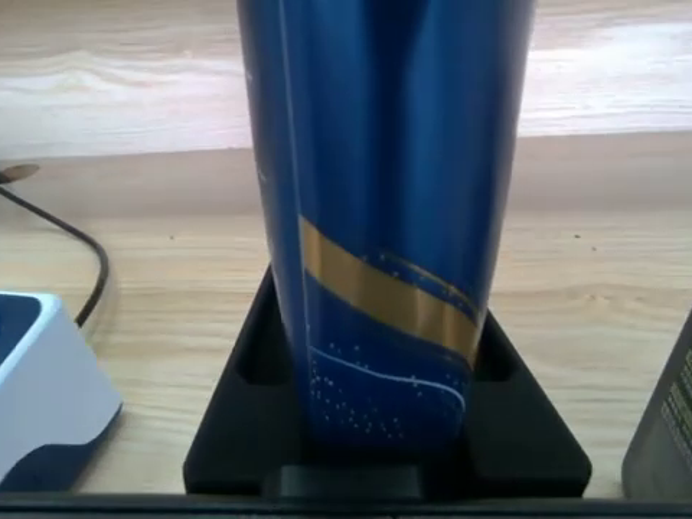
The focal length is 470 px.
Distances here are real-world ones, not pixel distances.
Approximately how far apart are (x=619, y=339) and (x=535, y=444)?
0.185 m

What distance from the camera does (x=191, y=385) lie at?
8.62 inches

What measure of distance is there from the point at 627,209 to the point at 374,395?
31.1 centimetres

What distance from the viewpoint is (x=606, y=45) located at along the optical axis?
1.199 ft

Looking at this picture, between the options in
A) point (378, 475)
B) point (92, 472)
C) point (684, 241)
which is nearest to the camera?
point (378, 475)

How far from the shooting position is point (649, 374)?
209 mm

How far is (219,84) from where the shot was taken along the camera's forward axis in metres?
0.410

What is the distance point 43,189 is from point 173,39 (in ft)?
0.590

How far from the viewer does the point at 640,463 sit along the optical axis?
0.157 metres

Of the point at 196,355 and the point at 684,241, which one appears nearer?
the point at 196,355

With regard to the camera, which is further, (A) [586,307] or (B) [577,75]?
(B) [577,75]

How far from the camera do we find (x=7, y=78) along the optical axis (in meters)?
0.431

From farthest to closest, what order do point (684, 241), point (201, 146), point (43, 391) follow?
point (201, 146)
point (684, 241)
point (43, 391)

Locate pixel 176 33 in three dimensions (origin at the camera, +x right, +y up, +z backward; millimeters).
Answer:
(-143, 190, -388)

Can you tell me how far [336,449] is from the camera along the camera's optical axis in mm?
66

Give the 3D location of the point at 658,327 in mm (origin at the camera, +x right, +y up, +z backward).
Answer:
(149, -33, -230)

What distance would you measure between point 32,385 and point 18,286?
0.183 meters

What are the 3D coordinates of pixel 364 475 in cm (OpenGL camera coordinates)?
(0.2, -2.9, -6.2)

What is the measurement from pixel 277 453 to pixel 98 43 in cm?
45.0

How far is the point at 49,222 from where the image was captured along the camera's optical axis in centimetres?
36.3

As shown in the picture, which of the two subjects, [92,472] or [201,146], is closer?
[92,472]

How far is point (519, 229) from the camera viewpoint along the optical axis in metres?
0.300

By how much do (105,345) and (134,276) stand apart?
61 mm
